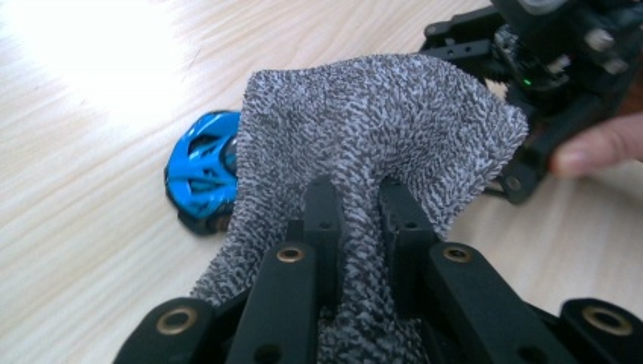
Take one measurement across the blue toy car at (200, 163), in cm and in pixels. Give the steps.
Actual size ≈ 6.8 cm
Edge pixels: (198, 234), (203, 116)
Size in pixels = √((203 - 198)² + (234 - 116)²) = 118 px
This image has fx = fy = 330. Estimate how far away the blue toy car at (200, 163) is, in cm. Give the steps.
Distance = focal length × actual size / size in pixels = 330 × 6.8 / 118 = 19.0 cm
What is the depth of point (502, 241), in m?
0.200
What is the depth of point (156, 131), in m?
0.211
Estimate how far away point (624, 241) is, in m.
0.210
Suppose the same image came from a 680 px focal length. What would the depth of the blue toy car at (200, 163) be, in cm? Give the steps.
Distance = focal length × actual size / size in pixels = 680 × 6.8 / 118 = 39.2 cm
